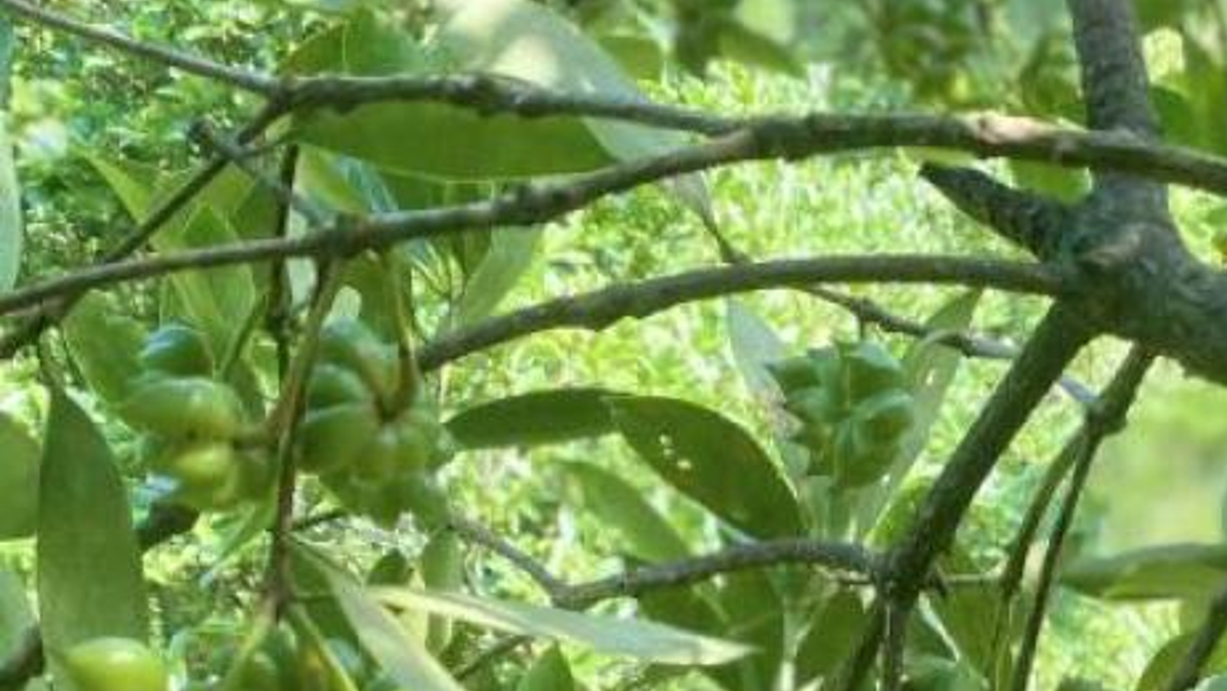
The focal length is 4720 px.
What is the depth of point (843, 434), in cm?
60.2
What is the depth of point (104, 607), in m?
0.546
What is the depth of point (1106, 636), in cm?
78.2
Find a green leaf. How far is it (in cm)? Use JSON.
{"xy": [567, 625], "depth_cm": 51.8}
